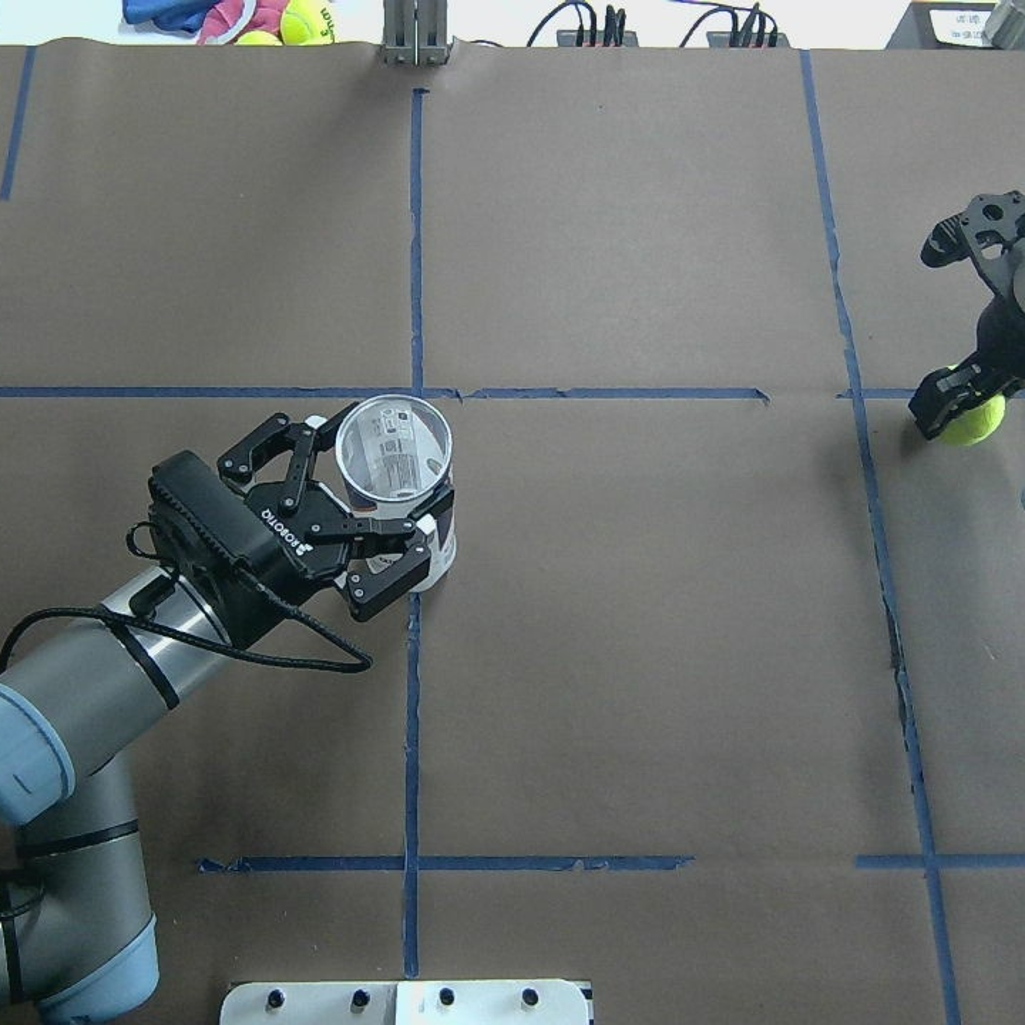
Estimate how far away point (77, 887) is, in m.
0.605
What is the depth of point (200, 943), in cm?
73.6
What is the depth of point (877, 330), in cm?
92.6
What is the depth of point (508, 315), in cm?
93.0
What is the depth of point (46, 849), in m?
0.607
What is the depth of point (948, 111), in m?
1.017
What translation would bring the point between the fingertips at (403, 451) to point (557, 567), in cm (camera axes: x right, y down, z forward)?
12.4, 8.7, 16.7
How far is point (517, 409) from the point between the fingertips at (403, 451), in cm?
24.7
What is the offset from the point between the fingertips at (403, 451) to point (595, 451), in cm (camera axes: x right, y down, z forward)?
16.3, -1.3, 21.1
